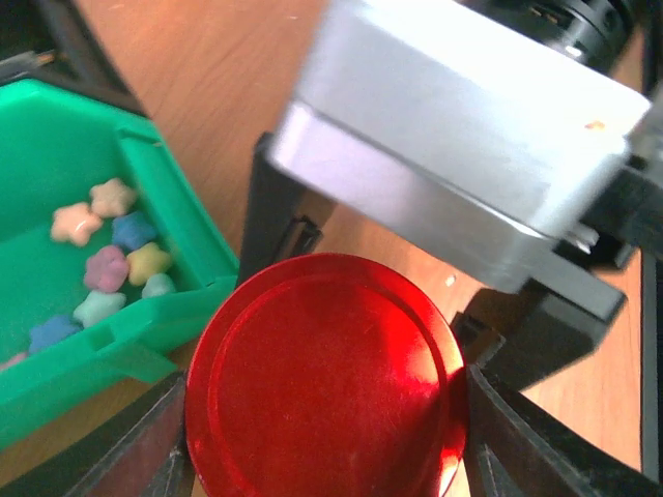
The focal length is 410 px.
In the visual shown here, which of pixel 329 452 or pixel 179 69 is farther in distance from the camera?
pixel 179 69

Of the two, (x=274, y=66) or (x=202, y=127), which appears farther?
(x=274, y=66)

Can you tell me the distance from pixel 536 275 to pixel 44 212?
23.1 cm

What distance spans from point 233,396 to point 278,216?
0.048 metres

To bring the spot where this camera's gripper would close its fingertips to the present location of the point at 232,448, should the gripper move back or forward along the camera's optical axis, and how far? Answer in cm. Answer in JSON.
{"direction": "back", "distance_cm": 2.7}

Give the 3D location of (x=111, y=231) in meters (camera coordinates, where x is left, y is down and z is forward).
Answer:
(0.117, -0.010, 0.218)

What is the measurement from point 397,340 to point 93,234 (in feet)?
0.626

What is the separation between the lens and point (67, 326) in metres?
0.182

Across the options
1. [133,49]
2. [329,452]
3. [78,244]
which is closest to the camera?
[329,452]

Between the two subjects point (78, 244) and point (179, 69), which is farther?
point (179, 69)

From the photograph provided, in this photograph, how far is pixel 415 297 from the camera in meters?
0.096

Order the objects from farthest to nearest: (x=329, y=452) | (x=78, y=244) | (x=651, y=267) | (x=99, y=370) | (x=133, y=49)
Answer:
1. (x=133, y=49)
2. (x=651, y=267)
3. (x=78, y=244)
4. (x=99, y=370)
5. (x=329, y=452)

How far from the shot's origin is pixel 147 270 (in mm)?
200

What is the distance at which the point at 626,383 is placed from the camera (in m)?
0.220

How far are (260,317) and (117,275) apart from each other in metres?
0.134

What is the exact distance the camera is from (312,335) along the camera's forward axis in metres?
0.092

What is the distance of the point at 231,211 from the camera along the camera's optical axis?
0.235m

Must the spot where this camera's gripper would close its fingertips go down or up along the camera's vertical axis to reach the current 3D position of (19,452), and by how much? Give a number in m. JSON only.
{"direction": "down", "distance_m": 0.054}

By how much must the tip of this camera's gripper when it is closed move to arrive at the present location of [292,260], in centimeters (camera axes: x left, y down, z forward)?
(0.9, -3.2, 0.3)

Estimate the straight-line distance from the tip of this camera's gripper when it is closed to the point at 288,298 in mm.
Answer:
25

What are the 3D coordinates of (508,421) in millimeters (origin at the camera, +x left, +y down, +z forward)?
(-32, 30, 70)

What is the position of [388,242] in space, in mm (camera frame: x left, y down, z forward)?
(-36, -5, 239)

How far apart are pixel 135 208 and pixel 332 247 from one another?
0.111 m

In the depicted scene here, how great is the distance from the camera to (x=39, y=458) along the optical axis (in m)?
0.176

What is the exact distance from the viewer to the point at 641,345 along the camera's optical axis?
0.232 metres

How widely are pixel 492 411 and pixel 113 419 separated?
0.069 meters

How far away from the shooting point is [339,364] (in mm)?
90
